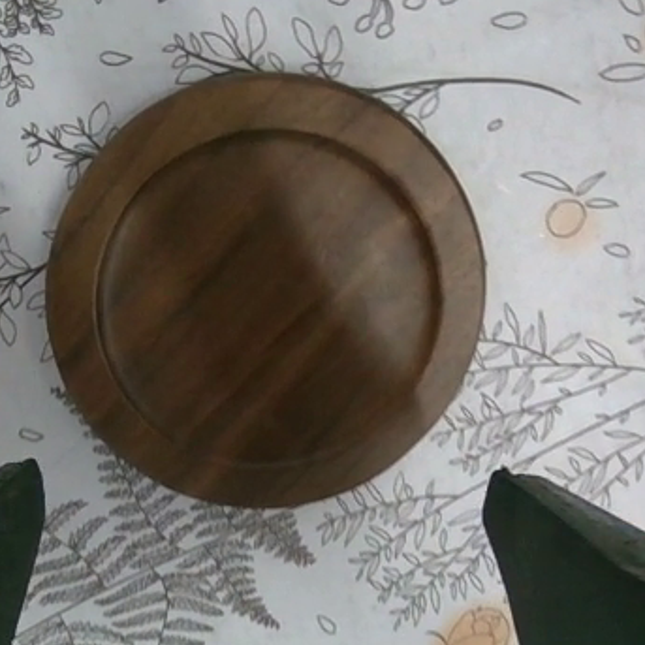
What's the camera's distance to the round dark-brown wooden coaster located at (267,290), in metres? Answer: 0.163 metres
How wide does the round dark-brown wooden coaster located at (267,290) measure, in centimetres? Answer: 8.7 centimetres
